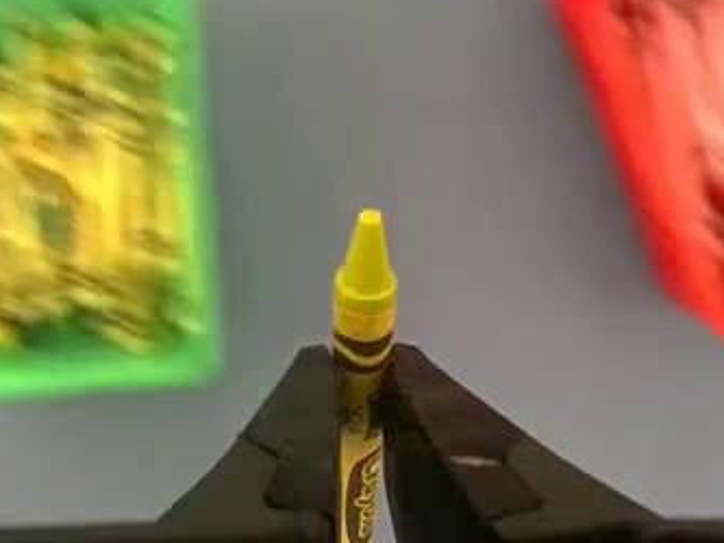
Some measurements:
I need to know if the spot at pixel (122, 476) is closer than 40cm to the camera. True or false?

true

Range to the spot at pixel (425, 533)? Use centimetres. Number only.

7.9

Which one is deeper in the image, the spot at pixel (151, 300) or the spot at pixel (251, 9)?

spot at pixel (251, 9)

Depth ordering question: the spot at pixel (346, 324) in front of the spot at pixel (577, 161) relative to the camera? True or false?

true

